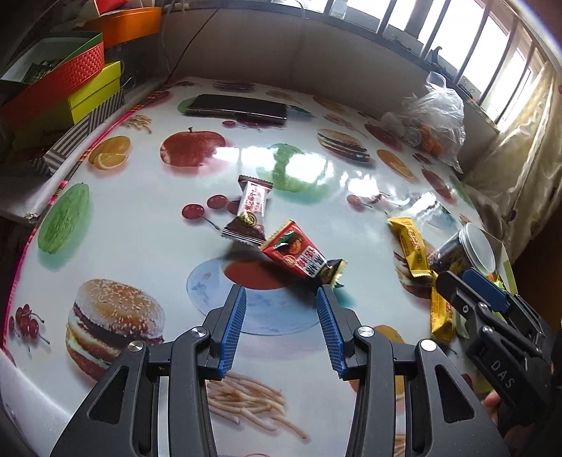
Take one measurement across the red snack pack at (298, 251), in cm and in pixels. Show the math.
Physical span ≈ 6.2 cm
Edges: (274, 233), (336, 281)
Apparent span = √((336 − 274)² + (281 − 233)²) = 78 px
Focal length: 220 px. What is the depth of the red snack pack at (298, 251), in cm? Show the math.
Depth = focal length × physical span ÷ apparent span = 220 × 6.2 ÷ 78 = 17.5 cm
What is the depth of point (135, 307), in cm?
12.8
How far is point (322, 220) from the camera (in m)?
0.211
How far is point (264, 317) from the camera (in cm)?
14.8
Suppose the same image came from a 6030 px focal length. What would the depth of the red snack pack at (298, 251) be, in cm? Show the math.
Depth = focal length × physical span ÷ apparent span = 6030 × 6.2 ÷ 78 = 479.3 cm
